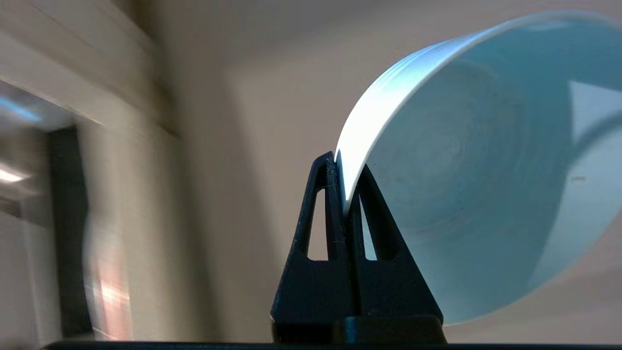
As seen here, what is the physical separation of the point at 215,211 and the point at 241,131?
7.4 centimetres

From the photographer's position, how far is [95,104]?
238 millimetres

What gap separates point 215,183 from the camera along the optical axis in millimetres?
278

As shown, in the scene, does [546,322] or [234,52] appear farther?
[234,52]

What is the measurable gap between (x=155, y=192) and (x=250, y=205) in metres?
0.08

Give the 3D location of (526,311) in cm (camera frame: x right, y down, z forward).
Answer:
(16.1, 9.7, 23.6)

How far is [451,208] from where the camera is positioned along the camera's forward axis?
7.40 inches

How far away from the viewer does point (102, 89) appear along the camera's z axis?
23.9 centimetres

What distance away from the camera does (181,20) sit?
1.043ft

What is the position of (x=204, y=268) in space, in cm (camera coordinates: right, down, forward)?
(-8.9, 7.2, 26.5)

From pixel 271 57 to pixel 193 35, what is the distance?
0.280 ft

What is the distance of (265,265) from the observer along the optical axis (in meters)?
0.26

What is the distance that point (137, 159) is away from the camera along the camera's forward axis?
0.27 meters

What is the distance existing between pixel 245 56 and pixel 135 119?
0.373 feet

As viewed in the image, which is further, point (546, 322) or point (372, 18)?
point (372, 18)

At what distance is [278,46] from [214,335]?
25.9 centimetres

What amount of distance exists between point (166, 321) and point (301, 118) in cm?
19.5

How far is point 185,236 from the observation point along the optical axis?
0.27 m

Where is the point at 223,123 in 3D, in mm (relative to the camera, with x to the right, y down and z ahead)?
(-80, -54, 289)

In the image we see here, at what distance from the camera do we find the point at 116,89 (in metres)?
0.25

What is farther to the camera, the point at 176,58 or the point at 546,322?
the point at 176,58
